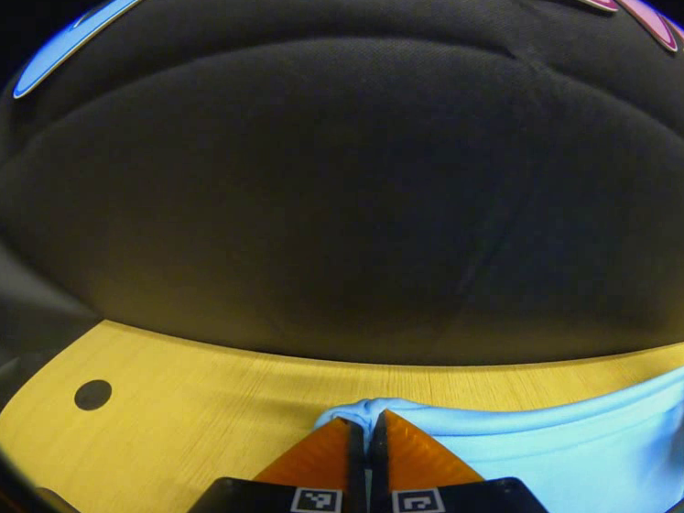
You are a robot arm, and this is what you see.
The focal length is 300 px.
A string stretched from pixel [417, 125] to the pale wooden desk at [190, 401] would measure 0.279m.
The pale wooden desk at [190, 401] has a depth from the camera of 0.201m.
The depth of pixel [290, 284] is 0.194m.
